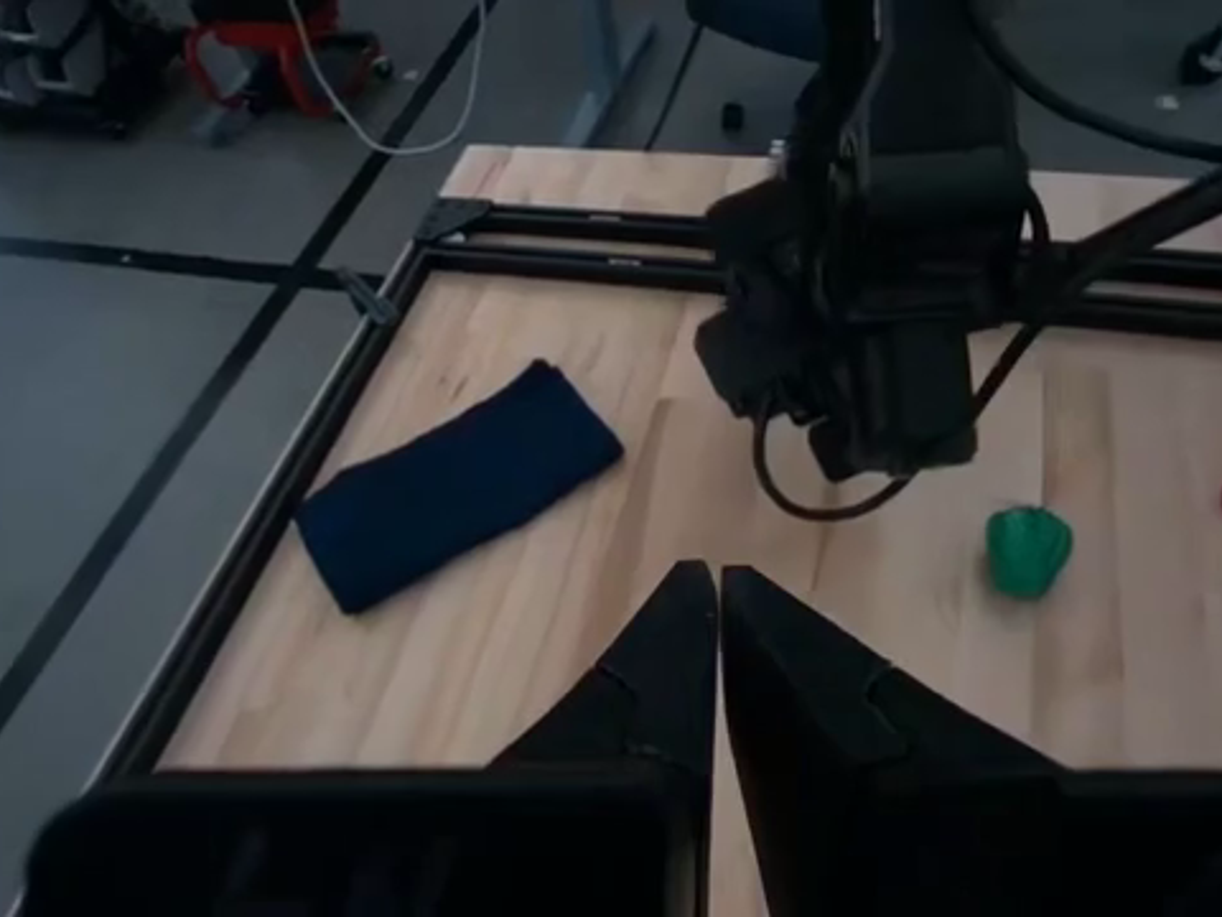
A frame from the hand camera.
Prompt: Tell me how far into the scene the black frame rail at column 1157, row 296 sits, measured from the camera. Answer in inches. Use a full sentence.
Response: The black frame rail at column 1157, row 296 lies at roughly 25.0 inches from the camera.

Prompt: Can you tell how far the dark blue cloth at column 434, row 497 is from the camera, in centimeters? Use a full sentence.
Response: The dark blue cloth at column 434, row 497 lies at roughly 60.1 centimeters from the camera.

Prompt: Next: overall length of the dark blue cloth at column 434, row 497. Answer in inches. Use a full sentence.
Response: Measured along its longest side, the dark blue cloth at column 434, row 497 is about 8.8 inches.

